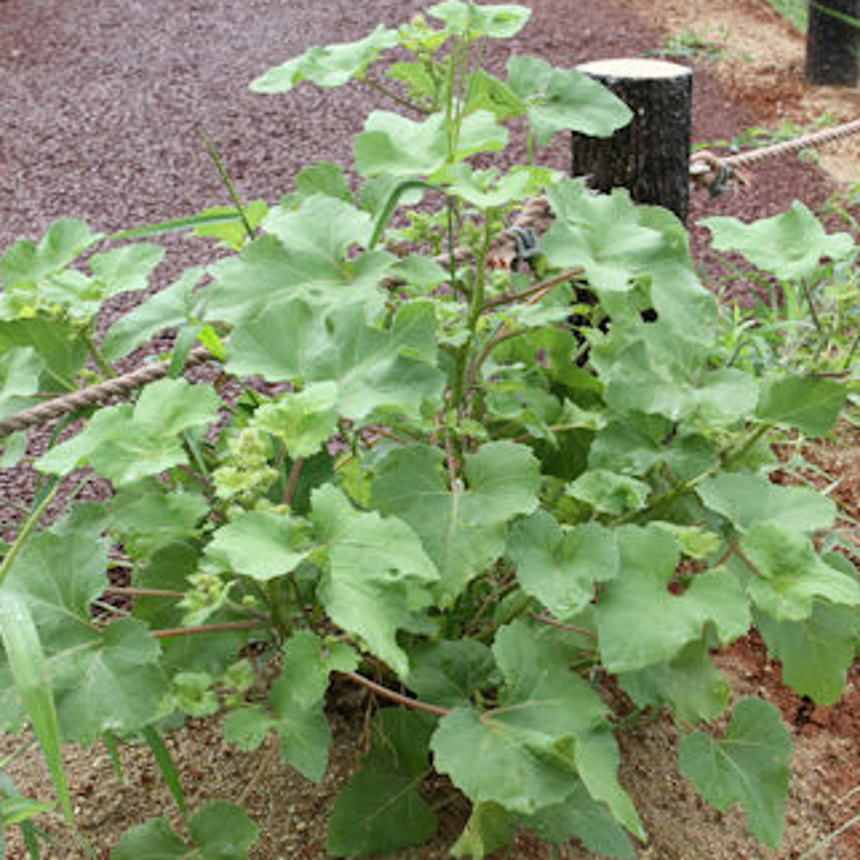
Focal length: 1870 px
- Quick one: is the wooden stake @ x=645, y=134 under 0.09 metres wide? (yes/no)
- No.
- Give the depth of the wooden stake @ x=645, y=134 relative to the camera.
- 2.09 metres.
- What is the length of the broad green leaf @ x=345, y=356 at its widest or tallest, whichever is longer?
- 0.18 metres.
